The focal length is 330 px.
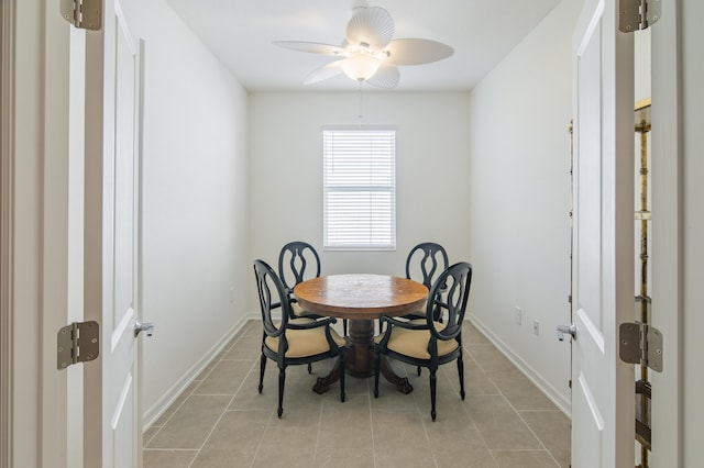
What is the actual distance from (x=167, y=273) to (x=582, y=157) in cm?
238

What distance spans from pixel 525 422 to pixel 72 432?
227 cm

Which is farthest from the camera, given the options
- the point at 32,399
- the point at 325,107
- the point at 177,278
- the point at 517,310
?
the point at 325,107

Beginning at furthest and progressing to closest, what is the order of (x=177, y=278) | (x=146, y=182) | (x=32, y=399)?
(x=177, y=278) → (x=146, y=182) → (x=32, y=399)

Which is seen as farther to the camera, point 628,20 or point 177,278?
point 177,278

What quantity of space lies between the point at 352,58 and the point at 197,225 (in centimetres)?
175

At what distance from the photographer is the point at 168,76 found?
2244 mm

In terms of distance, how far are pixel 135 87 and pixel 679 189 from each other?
1567mm

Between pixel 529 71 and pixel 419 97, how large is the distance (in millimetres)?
1447

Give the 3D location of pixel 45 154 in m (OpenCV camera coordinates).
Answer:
(-0.62, -0.16, 0.66)

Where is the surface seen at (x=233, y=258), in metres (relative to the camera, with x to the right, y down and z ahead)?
(-1.27, 0.27, 3.54)

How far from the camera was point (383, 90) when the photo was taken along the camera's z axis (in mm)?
3848

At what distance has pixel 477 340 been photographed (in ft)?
11.1

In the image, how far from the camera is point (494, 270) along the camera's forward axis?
3.36 metres

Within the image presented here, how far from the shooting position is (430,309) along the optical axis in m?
1.95

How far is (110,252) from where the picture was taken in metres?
0.87

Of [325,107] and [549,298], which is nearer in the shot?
[549,298]

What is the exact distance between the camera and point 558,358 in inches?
88.7

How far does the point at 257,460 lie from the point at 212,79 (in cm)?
297

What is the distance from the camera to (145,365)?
6.54 feet

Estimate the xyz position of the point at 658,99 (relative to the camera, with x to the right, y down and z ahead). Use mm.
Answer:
(627, -276, 675)

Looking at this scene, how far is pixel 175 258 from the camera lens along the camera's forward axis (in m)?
2.35

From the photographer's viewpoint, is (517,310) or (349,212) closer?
(517,310)
